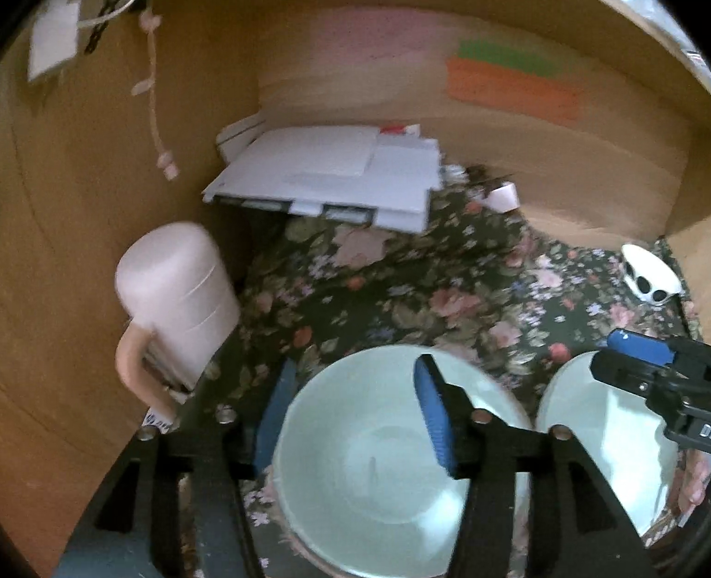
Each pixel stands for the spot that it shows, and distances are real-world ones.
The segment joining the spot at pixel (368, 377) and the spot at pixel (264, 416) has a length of 11.0 cm.
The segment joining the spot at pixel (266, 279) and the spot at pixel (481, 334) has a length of 23.4 cm.
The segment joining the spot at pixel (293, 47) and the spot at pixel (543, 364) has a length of 48.3 cm.
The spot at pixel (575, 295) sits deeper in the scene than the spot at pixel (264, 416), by 22.1 cm.
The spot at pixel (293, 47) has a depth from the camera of 26.9 cm.
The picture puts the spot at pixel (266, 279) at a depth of 29.9 cm.
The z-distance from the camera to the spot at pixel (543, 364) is 23.4 cm.
